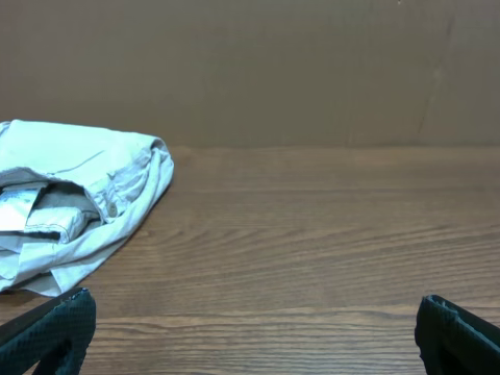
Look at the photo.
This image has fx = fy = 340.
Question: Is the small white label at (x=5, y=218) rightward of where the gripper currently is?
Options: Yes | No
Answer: No

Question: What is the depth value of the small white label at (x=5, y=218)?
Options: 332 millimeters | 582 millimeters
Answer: 332 millimeters

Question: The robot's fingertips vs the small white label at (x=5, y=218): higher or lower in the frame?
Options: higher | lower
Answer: lower

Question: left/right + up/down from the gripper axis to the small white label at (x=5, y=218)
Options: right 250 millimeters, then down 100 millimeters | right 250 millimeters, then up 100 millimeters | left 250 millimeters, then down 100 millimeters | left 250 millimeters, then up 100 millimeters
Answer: left 250 millimeters, then down 100 millimeters

